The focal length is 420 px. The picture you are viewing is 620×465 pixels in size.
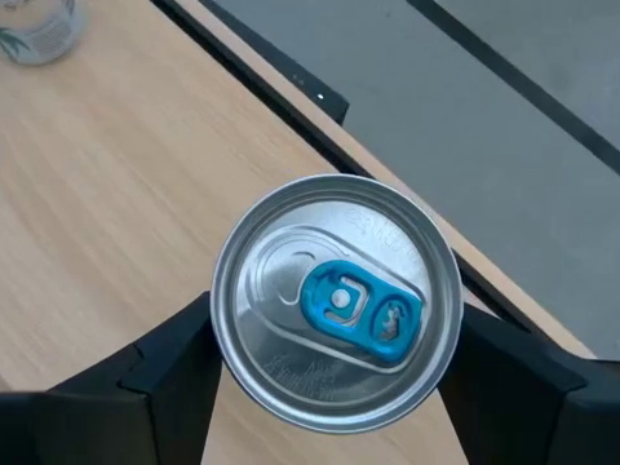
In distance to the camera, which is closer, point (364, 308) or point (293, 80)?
point (364, 308)

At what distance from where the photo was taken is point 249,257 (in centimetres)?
8.8

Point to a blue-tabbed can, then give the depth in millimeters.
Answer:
[335, 301], 88 millimeters

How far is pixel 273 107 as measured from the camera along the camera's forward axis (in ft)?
0.88

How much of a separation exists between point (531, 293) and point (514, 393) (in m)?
1.27

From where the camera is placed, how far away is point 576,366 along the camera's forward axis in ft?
0.22

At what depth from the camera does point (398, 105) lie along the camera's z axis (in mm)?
1289

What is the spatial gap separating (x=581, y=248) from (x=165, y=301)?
1355 millimetres

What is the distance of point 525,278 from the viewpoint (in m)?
1.20

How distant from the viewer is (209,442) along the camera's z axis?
19.8cm

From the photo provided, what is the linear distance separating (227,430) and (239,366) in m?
0.14

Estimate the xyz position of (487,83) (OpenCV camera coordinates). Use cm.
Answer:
(56.3, -47.4, 135.6)

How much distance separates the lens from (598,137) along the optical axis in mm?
1365

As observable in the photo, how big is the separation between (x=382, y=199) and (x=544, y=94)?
5.053ft

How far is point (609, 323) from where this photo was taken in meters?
1.21

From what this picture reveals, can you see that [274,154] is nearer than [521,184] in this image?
Yes

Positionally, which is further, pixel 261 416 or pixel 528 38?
pixel 528 38

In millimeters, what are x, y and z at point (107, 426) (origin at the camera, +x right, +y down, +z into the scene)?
(-24, 23, 47)
